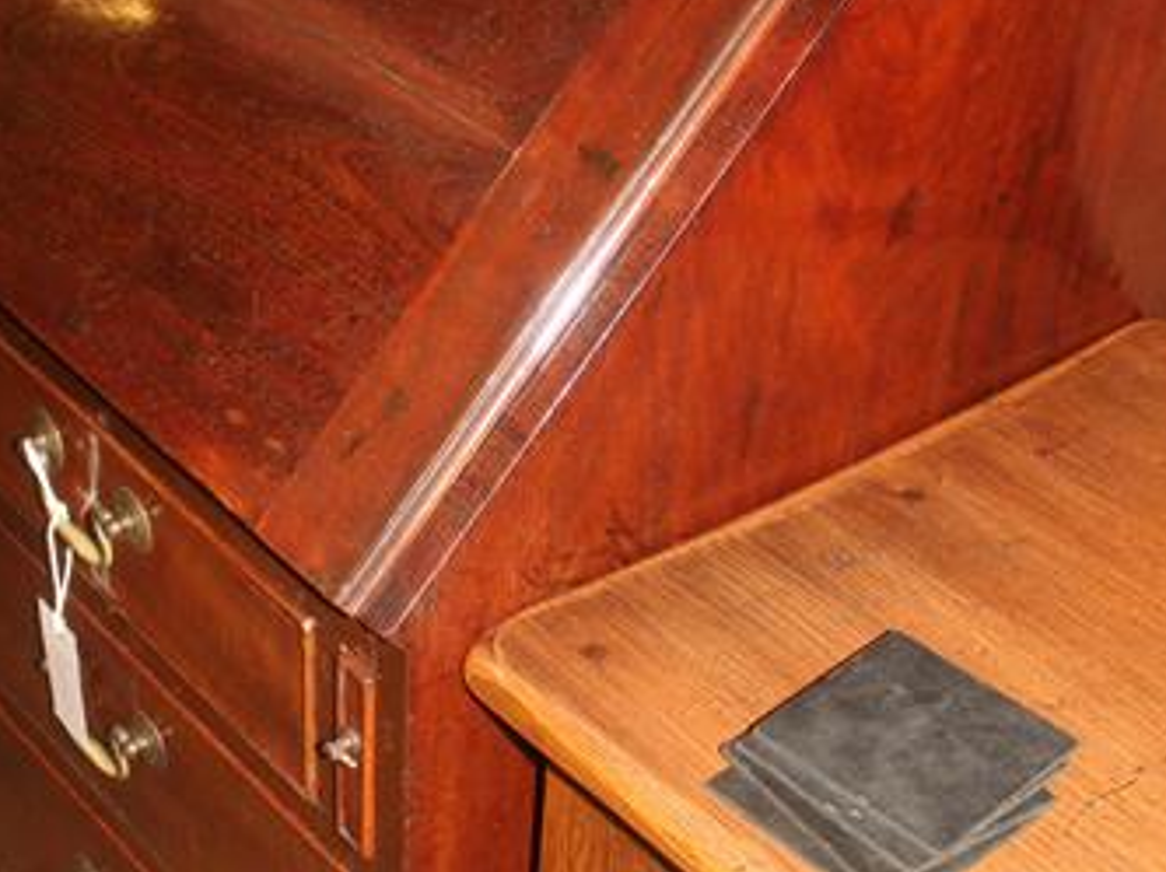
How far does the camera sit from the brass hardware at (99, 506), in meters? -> 2.066 meters
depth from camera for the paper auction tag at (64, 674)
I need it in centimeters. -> 217.7 centimeters
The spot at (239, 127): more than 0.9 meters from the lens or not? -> yes
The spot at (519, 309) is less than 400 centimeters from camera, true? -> yes
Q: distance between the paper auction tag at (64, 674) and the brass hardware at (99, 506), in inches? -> 6.0 inches
